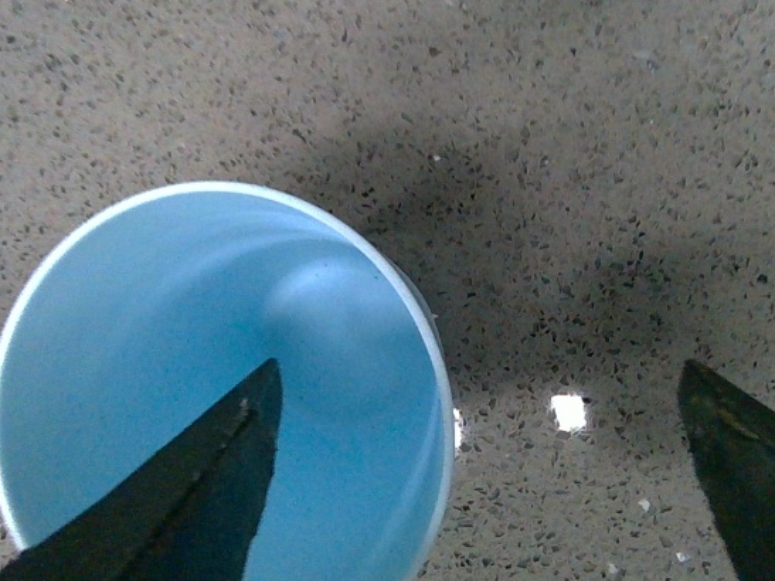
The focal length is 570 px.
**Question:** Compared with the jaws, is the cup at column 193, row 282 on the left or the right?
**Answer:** Going by the photo, left.

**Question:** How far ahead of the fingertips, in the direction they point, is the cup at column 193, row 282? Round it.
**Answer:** 0.03 metres forward.

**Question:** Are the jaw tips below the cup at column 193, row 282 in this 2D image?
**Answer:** Yes.

